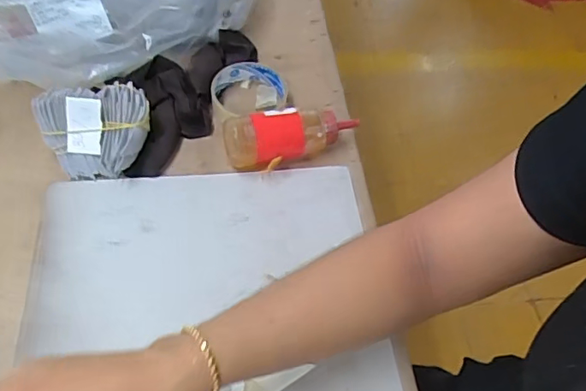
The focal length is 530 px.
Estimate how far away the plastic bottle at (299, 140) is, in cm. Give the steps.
Endpoints: (223, 138), (358, 125)
Physical size: about 14.0 cm
Size in pixels = sqrt((358 - 223)^2 + (138 - 125)^2) = 136 px
Depth = focal length * physical size / size in pixels = 530 * 14.0 / 136 = 54.6 cm
